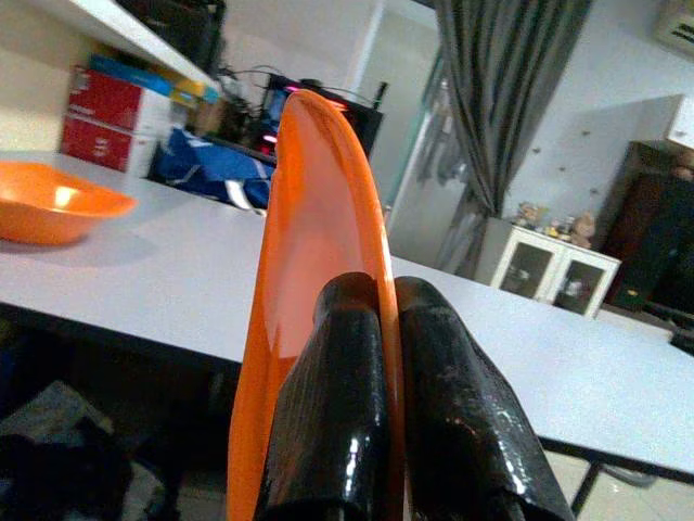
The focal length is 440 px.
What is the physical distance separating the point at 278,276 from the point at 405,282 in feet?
0.396

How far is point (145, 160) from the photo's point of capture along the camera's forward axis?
110.0cm

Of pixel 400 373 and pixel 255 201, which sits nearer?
pixel 400 373

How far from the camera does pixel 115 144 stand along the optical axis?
0.996 meters

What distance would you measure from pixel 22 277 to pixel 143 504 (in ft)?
1.871

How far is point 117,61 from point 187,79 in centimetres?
16.5

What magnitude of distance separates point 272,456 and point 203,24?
135.6cm

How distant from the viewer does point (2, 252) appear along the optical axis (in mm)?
407

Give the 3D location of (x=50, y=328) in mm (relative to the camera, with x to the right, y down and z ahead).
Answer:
(-231, 56, 340)

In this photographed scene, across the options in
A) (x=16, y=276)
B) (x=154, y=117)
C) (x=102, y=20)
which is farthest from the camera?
(x=154, y=117)

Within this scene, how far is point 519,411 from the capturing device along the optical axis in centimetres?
6.3

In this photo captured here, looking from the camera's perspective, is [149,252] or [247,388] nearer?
[247,388]

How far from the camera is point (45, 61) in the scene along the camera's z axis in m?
0.872

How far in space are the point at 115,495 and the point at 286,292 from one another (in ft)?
2.451

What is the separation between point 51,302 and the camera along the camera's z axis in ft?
1.149

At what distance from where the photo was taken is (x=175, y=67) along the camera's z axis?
3.288ft

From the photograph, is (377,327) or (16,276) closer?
(377,327)

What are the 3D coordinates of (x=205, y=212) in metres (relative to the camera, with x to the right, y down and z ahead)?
(-0.273, -0.087, 0.848)

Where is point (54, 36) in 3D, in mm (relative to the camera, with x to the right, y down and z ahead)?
(-588, -447, 877)

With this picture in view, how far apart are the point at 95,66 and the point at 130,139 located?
0.190 metres

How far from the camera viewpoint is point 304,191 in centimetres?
17.2

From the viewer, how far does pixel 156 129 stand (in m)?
1.105

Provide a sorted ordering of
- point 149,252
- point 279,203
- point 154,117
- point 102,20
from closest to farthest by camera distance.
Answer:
1. point 279,203
2. point 149,252
3. point 102,20
4. point 154,117
